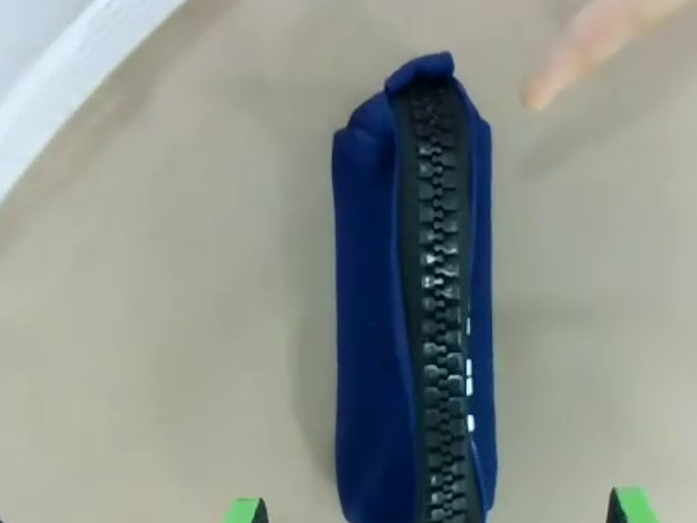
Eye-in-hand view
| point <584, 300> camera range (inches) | 12.0 |
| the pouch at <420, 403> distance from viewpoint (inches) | 8.5 |
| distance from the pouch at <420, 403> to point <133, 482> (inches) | 7.5 |
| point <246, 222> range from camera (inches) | 12.2 |
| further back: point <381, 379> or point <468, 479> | point <381, 379> |
